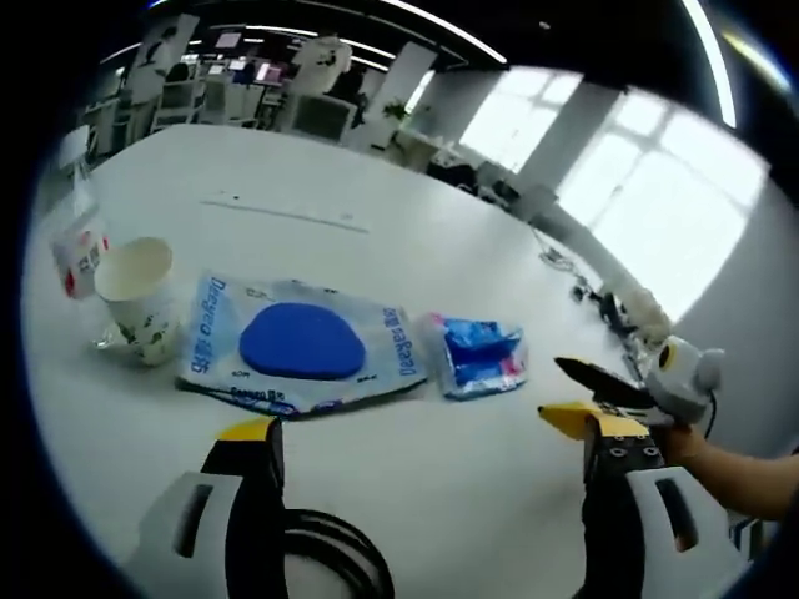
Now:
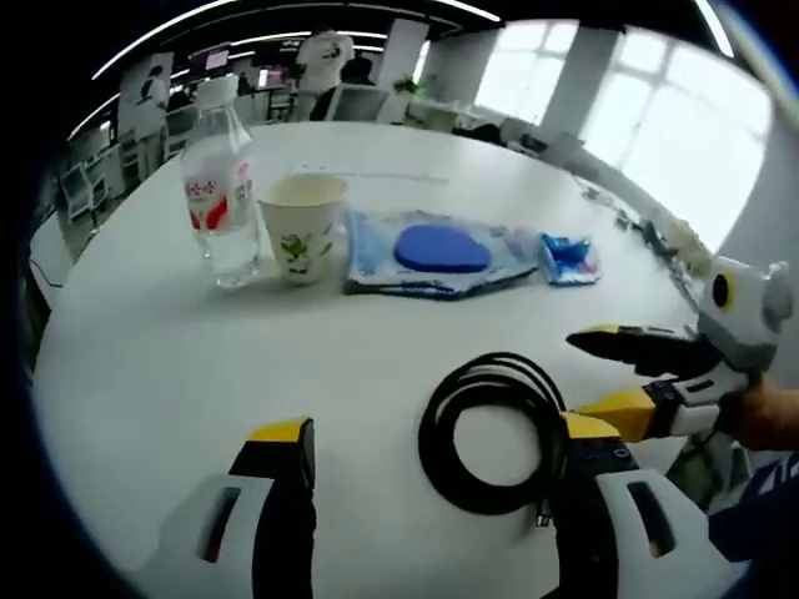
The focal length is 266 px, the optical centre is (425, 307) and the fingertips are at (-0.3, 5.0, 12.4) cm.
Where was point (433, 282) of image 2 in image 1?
[269, 395]
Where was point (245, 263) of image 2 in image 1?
[101, 329]
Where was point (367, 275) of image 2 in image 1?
[200, 371]
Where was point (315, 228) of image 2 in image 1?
[135, 322]
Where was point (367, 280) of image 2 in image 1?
[197, 379]
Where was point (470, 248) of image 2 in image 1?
[339, 345]
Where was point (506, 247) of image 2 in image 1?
[392, 345]
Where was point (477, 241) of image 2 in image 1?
[355, 332]
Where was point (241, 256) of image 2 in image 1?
[96, 323]
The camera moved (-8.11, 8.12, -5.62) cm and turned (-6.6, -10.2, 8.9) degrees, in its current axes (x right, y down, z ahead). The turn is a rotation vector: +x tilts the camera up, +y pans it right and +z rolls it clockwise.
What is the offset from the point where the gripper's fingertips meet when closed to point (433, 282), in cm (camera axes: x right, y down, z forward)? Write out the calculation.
Match in image 1: (269, 395)
Lens distortion: too large to triangulate
Depth ≈ 24.3 cm
Right of the camera = (x − centre x) × depth / focal length = (433 − 425) × 24.3 / 266 = 0.7 cm
Down from the camera = (y − centre y) × depth / focal length = (282 − 307) × 24.3 / 266 = -2.3 cm
Offset = (right, down, depth) − fingertips = (0.7, -2.3, 24.3) − (-0.3, 5.0, 12.4) = (1.0, -7.3, 11.9) cm
Between the fingers? no
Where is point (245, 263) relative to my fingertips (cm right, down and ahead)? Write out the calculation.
Match in image 1: (101, 329)
Lens distortion: too large to triangulate
Depth ≈ 18.8 cm
Right of the camera ≈ -15.5 cm
Down from the camera ≈ -3.8 cm
Offset = (right, down, depth) − fingertips = (-15.5, -3.8, 18.8) − (-0.3, 5.0, 12.4) = (-15.2, -8.8, 6.4) cm
Between the fingers? no
